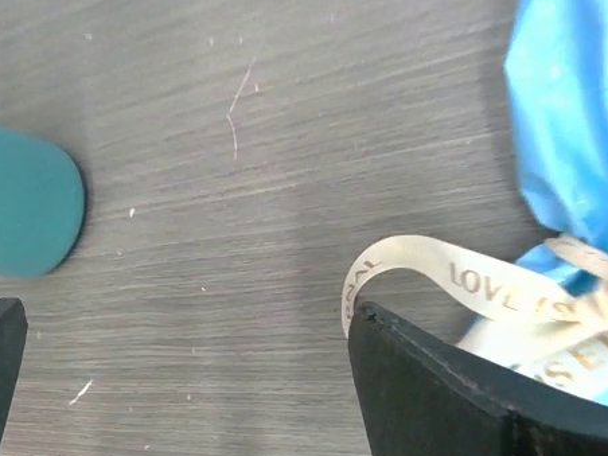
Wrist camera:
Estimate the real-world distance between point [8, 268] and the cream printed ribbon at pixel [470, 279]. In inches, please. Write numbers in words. eleven inches
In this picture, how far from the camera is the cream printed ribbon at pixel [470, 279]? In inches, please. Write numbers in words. ten inches
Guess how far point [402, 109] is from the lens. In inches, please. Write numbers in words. twelve inches
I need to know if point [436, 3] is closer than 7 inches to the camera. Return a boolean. false
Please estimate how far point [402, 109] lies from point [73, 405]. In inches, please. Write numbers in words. eleven inches
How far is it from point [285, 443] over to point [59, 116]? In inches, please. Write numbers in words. eleven inches
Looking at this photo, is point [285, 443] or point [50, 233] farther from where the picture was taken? point [50, 233]
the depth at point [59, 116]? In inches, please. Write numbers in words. sixteen inches
